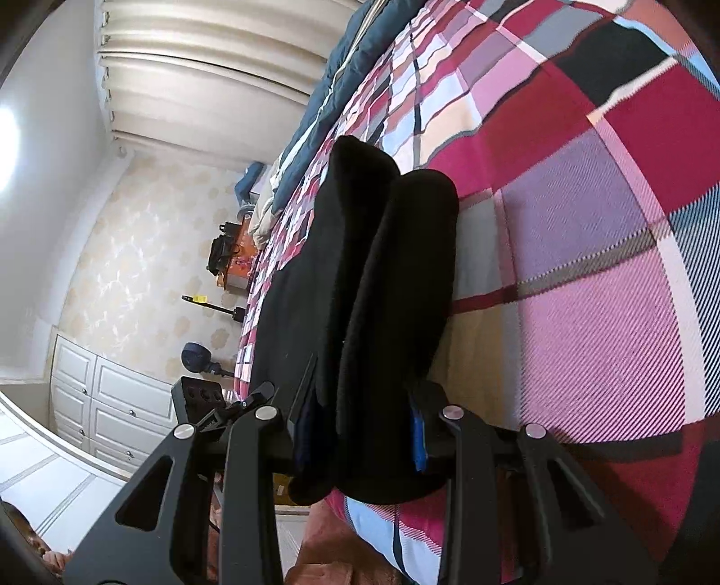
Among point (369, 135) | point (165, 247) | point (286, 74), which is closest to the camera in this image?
point (369, 135)

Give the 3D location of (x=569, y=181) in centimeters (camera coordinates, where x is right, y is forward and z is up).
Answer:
(8.5, 8.3, 4.4)

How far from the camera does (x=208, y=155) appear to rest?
196.4 centimetres

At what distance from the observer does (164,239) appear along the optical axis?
1.99 m

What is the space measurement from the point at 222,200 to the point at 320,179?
7.089 feet

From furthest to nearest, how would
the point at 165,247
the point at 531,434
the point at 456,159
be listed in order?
the point at 165,247 > the point at 456,159 > the point at 531,434

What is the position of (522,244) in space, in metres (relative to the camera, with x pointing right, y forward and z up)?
(0.069, 0.102, 0.019)

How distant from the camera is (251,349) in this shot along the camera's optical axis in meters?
0.76

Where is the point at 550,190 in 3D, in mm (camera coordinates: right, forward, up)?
(81, 92, 43)

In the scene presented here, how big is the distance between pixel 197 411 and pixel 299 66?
1.73m

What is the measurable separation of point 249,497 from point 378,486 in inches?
2.47

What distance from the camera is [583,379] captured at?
6.3cm

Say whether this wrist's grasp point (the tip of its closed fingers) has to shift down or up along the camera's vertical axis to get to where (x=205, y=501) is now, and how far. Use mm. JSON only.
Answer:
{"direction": "down", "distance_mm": 19}

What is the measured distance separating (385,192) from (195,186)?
2763 mm

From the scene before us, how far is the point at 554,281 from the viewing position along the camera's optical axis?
0.276ft

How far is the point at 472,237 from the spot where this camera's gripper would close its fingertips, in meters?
0.08

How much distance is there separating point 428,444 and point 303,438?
36mm

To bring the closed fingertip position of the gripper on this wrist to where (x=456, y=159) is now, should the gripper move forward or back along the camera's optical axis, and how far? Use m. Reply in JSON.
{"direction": "forward", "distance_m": 0.035}

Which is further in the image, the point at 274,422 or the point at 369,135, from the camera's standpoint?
the point at 369,135

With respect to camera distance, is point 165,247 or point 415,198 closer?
point 415,198

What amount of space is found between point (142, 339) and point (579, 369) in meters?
2.53

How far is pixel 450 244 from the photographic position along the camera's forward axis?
0.416 ft

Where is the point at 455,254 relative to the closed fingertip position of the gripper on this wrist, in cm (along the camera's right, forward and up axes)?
(4.6, 0.3, 5.4)

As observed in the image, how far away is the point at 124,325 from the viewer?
5.477 ft

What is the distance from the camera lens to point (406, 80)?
1.078 feet

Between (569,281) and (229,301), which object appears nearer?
(569,281)

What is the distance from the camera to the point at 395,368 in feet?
0.33
